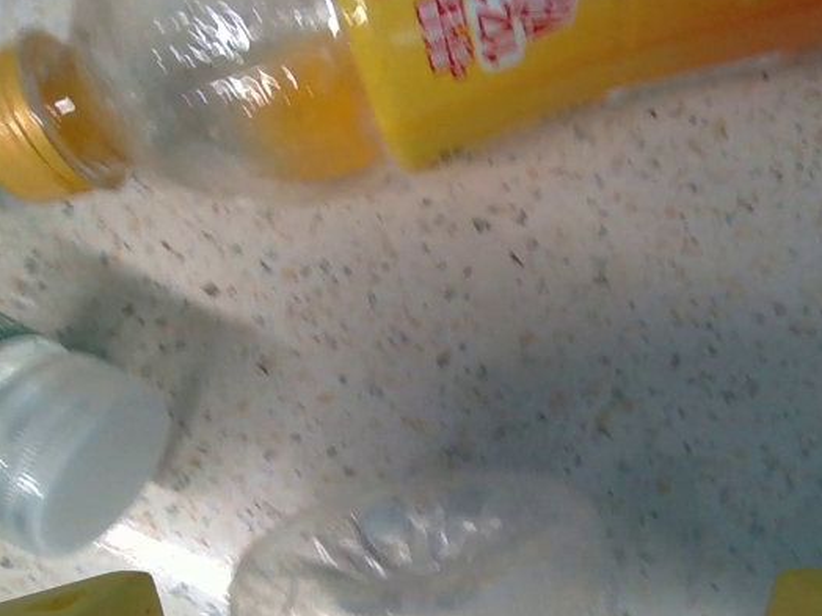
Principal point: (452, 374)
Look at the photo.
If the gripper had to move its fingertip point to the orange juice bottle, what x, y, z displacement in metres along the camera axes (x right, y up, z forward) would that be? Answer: (-0.041, 0.085, 0.016)
